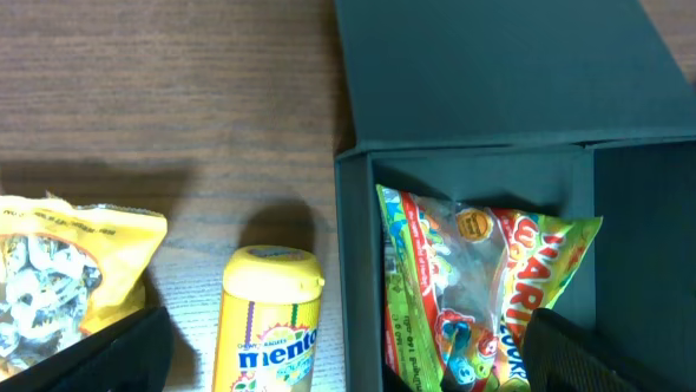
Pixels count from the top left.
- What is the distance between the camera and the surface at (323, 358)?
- 26.2 centimetres
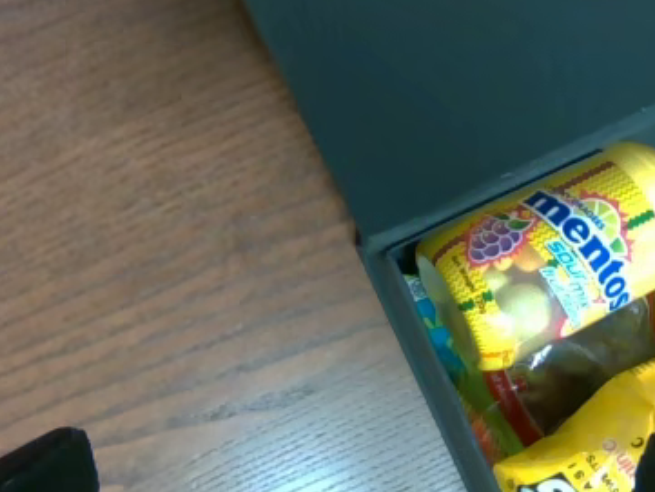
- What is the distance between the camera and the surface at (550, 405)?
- 22.9 centimetres
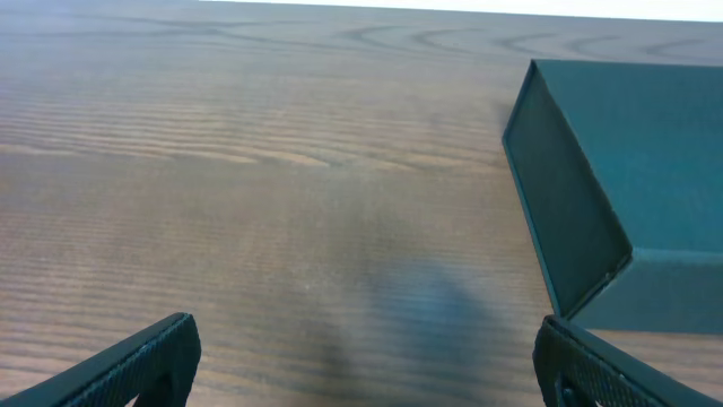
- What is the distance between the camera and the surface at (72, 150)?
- 32.2 centimetres
